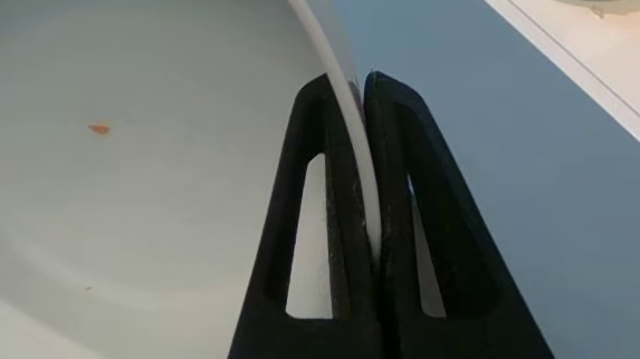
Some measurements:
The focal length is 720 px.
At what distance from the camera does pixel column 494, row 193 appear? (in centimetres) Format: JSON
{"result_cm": 70.1}
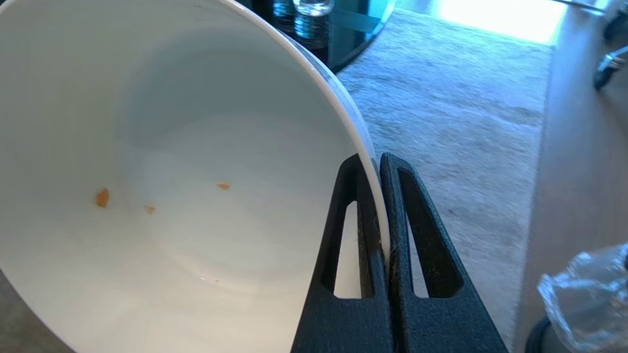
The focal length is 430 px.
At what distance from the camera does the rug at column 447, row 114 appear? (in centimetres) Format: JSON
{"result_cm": 124.7}
